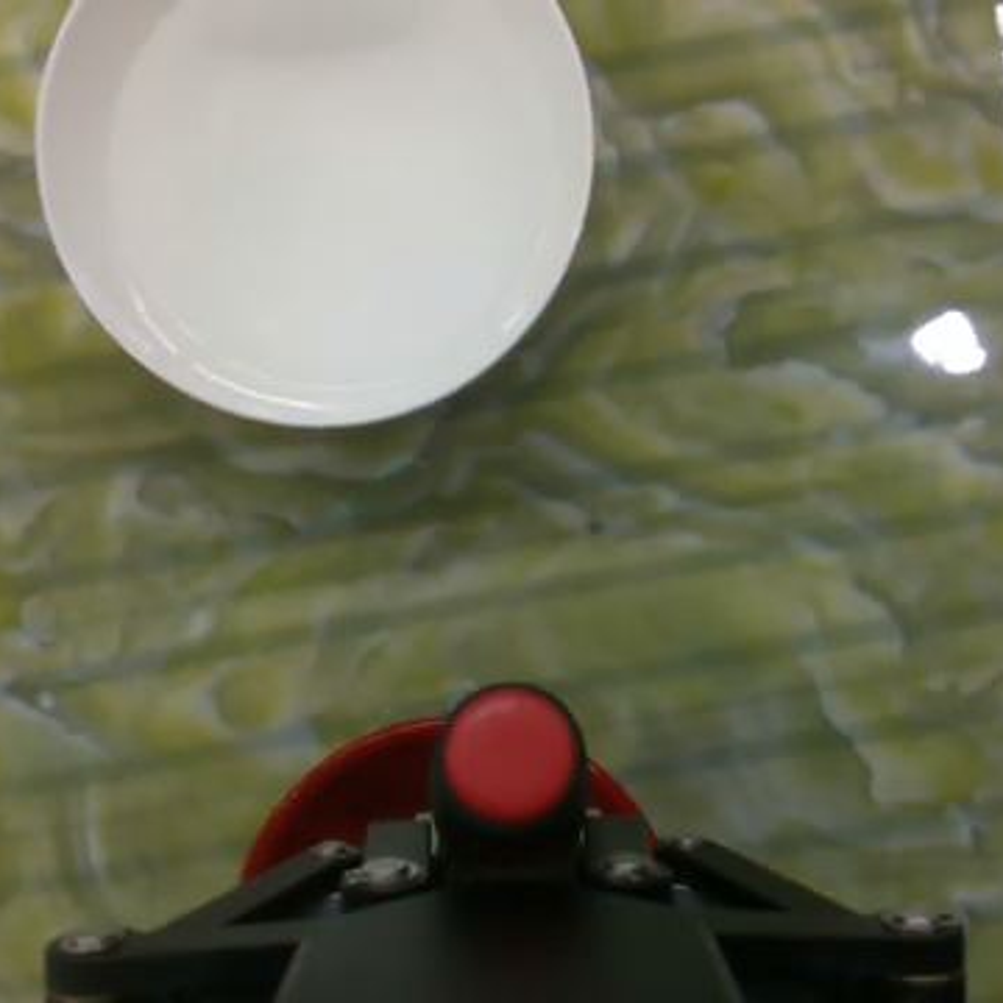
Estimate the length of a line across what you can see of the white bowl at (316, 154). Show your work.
True size ≈ 17.8 cm
Edges: (45, 213), (583, 213)
Size in pixels = 583 - 45 = 538 px
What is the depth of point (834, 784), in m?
0.513
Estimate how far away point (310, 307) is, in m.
0.471
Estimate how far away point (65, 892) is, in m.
0.511
